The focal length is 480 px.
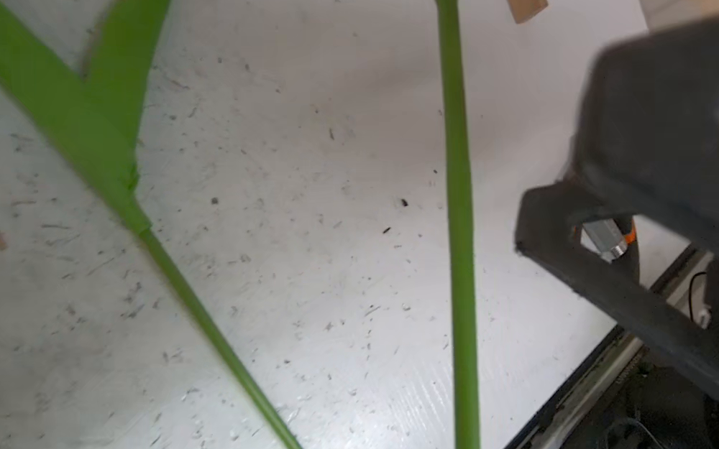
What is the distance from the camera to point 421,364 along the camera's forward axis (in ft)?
0.84

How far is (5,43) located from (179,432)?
0.457ft

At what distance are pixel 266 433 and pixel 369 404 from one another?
0.164 ft

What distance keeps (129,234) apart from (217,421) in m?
0.08

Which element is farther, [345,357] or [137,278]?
[345,357]

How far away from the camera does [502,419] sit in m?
0.27

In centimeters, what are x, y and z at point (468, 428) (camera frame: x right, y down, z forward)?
(2.0, 3.4, 8.2)

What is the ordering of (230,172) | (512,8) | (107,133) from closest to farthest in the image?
(107,133), (230,172), (512,8)

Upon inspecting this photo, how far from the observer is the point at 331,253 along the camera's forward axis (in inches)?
9.60

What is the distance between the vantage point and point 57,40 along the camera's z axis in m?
0.21

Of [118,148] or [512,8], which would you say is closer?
[118,148]

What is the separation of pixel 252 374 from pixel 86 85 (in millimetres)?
117

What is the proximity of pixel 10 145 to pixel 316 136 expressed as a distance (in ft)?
0.37

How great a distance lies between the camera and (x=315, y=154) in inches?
9.89

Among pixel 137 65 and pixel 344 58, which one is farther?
pixel 344 58

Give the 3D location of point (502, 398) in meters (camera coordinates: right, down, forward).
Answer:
(0.088, 0.101, 0.278)

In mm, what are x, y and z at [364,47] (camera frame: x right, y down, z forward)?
(6, -90, 279)

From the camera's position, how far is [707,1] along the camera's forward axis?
48.2 centimetres

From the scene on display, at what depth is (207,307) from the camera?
0.21 metres

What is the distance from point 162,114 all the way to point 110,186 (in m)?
0.04

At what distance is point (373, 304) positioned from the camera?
0.25 meters

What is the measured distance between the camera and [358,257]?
25.0 cm

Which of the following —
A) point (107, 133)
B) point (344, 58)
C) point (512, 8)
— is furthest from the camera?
point (512, 8)
